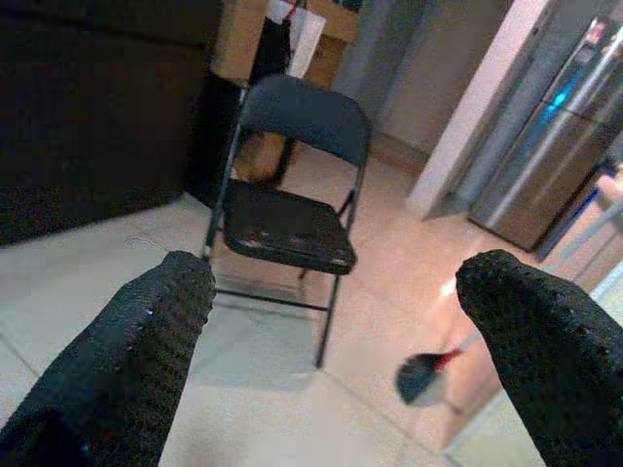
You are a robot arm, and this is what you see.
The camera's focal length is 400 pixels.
Question: How far does the spot at pixel [268, 432] lie from the point of view of this shot?
A) 57 centimeters
B) 92 centimeters
Answer: B

Question: What's the depth of the spot at pixel [508, 325] in this frame?
A) 13 centimeters
B) 21 centimeters
C) 5 centimeters
D) 9 centimeters
Answer: D

Question: Distance from the spot at pixel [508, 325] to the spot at pixel [116, 335]?
A) 36 centimeters
B) 8 centimeters
C) 17 centimeters
Answer: B

Question: Camera-to-spot at pixel [144, 322] range?
A) 7 centimeters
B) 10 centimeters
Answer: A

Question: Depth to the spot at pixel [139, 322], please.
A) 3 centimeters
B) 7 centimeters
C) 14 centimeters
D) 2 centimeters
Answer: B

